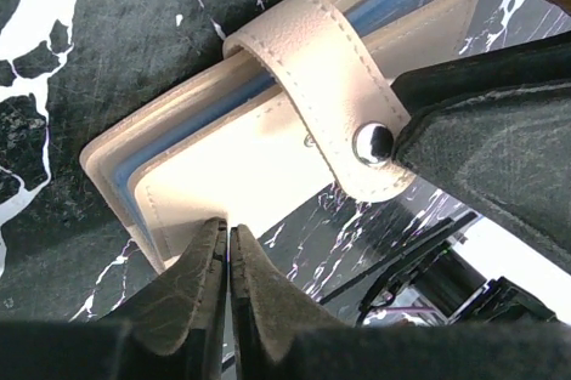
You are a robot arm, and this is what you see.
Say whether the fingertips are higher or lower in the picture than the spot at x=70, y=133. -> Lower
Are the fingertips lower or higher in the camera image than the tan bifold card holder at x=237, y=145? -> Lower
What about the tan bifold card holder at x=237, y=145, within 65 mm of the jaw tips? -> Yes
